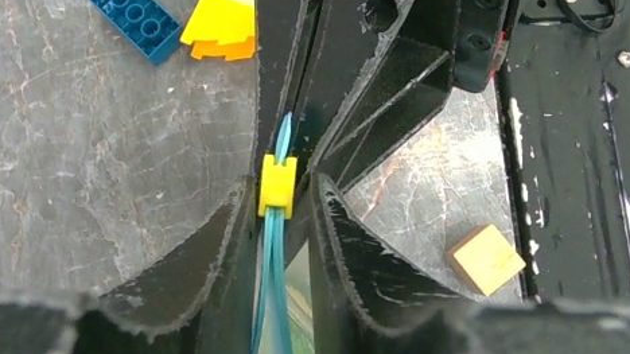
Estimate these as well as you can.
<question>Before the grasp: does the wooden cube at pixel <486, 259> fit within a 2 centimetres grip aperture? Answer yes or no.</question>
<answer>no</answer>
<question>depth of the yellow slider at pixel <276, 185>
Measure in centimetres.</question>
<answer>13.9 centimetres</answer>
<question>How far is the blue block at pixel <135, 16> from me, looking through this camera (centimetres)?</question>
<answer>40.3 centimetres</answer>
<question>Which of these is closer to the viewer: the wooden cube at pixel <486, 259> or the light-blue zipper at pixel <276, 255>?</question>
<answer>the light-blue zipper</answer>
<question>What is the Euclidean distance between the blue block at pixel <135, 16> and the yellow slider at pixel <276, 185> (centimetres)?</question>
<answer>29.6 centimetres</answer>
